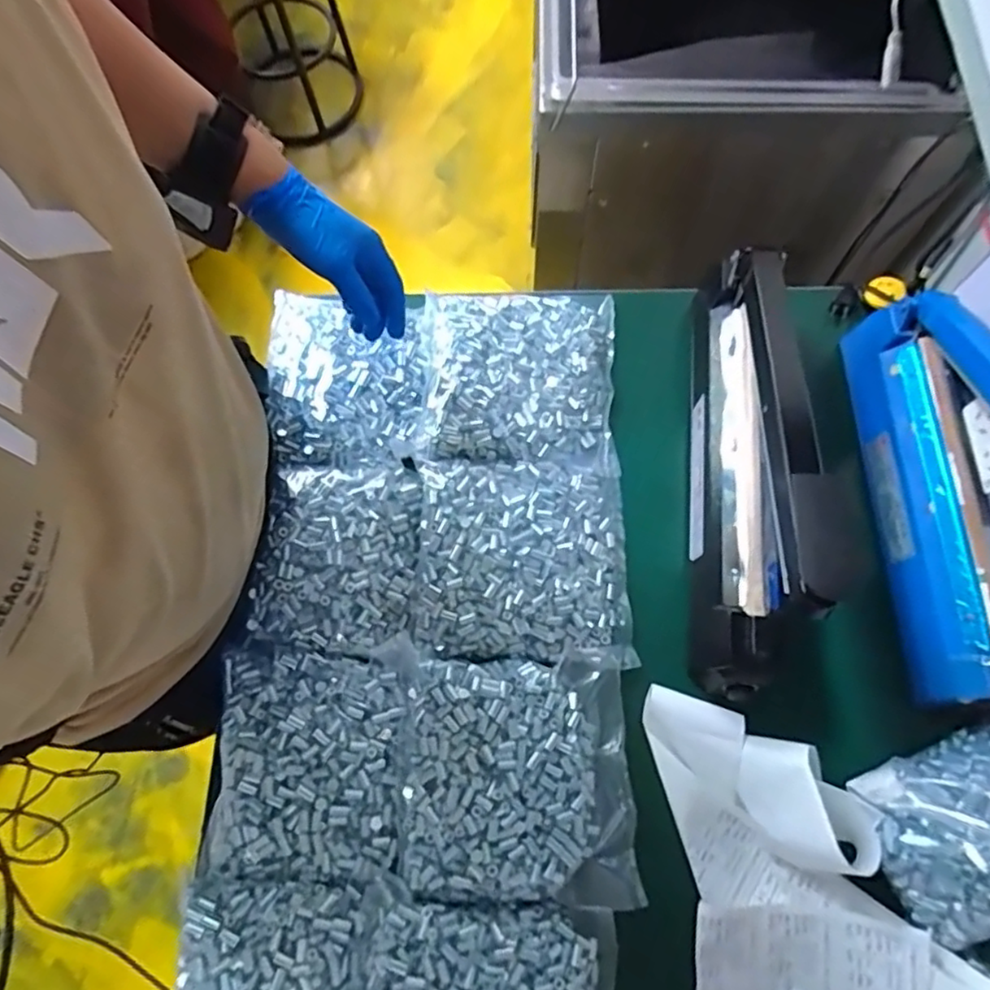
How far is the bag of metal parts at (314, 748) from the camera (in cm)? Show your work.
Edges: (298, 646), (298, 879)
Actual span ≈ 21.3 cm
Span in the image = 879 − 646 = 233 px
Focal length ≈ 640 px
Depth = focal length × actual span ÷ span in the image = 640 × 21.3 ÷ 233 = 58.5 cm
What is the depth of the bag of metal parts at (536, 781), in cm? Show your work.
Edges: (521, 660), (523, 902)
Actual span ≈ 22.0 cm
Span in the image = √((523 − 521)² + (902 − 660)²) = 242 px
Depth = focal length × actual span ÷ span in the image = 640 × 22.0 ÷ 242 = 58.2 cm
